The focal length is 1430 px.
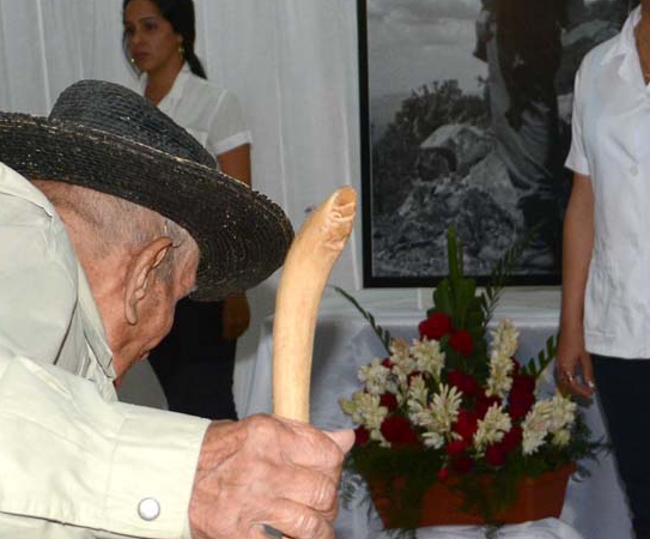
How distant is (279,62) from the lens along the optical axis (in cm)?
554

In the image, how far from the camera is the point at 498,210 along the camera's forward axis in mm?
4869

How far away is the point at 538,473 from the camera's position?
11.7 ft

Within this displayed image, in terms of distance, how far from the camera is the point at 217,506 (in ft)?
3.31

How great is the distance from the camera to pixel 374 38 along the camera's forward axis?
201 inches

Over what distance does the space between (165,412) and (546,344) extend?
2.82 metres

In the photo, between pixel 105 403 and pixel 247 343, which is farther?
pixel 247 343

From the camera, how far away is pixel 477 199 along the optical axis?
16.0 feet

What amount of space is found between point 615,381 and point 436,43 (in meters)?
2.08

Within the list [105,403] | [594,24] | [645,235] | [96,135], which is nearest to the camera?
[105,403]

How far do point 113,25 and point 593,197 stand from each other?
311cm

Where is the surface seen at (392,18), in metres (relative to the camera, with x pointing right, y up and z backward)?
(0.24, 0.88, -5.06)

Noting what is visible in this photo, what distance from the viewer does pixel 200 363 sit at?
422cm

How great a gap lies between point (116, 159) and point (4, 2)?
16.8 ft

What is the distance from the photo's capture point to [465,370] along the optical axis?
12.0 feet

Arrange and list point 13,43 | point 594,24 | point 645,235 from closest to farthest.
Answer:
1. point 645,235
2. point 594,24
3. point 13,43

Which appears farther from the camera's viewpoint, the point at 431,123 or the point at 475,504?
the point at 431,123

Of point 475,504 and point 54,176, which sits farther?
point 475,504

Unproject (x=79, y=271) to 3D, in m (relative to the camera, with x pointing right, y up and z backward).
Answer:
(-0.21, 0.00, -1.25)

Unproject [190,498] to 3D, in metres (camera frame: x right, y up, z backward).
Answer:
(-0.09, -0.16, -1.00)

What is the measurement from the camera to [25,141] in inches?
58.3

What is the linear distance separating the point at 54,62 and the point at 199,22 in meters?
0.81

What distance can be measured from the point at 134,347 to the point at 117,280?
0.30ft
